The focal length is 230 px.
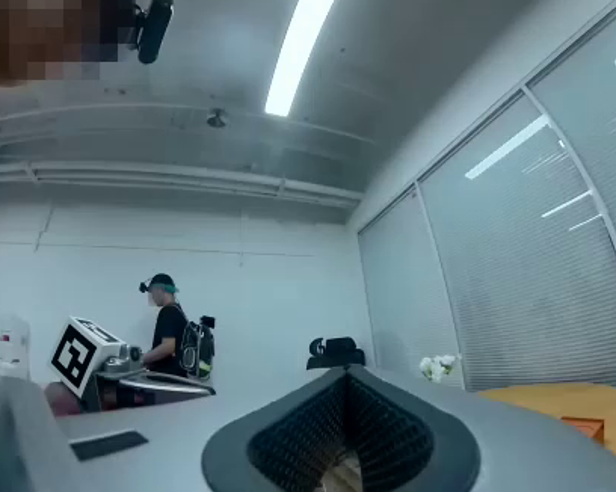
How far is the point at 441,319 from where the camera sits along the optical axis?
1470 mm

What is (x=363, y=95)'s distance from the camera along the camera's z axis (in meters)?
2.294

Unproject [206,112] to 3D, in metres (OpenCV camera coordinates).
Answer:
(-1.206, -1.524, 2.394)

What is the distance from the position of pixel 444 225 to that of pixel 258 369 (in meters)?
2.152

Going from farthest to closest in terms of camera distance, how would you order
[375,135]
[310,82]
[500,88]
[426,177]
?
[375,135] → [310,82] → [426,177] → [500,88]

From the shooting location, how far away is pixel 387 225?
2227 mm

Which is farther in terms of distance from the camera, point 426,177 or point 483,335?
point 426,177

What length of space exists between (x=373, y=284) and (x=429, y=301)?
810 millimetres

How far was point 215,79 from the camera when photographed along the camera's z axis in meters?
2.097

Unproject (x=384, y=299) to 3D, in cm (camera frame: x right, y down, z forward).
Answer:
(76.2, 54.5, 217.5)

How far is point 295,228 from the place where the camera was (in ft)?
9.371

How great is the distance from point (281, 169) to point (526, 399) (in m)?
3.038

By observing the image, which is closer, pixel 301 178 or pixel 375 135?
pixel 375 135

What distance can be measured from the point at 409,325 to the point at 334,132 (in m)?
1.966

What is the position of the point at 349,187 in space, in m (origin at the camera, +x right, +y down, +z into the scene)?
(0.550, -0.794, 3.014)

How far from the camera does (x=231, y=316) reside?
2.276 metres

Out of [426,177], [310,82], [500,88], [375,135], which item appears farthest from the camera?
[375,135]

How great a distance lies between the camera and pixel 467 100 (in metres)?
1.297

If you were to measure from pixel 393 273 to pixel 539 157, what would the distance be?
5.035ft

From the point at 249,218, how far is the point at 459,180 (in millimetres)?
2258

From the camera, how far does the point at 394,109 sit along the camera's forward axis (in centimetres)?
216.0

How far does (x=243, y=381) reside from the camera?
6.710 ft

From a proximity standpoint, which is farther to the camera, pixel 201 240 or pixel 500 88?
pixel 201 240
